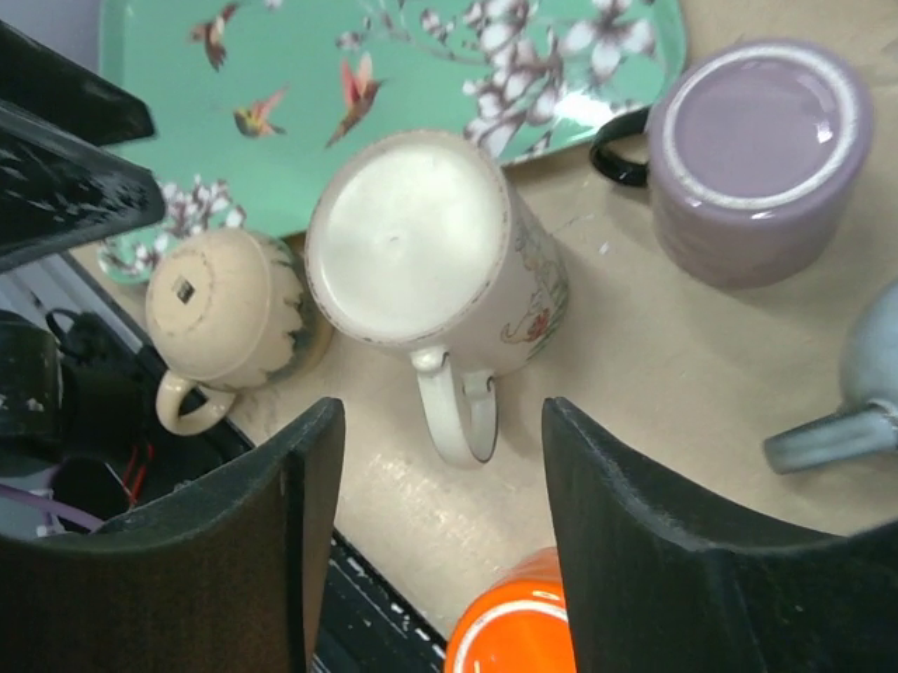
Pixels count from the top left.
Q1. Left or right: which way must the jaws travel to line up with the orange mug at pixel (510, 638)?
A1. right

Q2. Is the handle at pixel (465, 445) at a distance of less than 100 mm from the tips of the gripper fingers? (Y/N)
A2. N

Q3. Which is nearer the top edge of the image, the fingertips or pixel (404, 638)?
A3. the fingertips

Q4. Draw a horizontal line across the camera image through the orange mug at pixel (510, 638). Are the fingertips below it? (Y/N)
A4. N

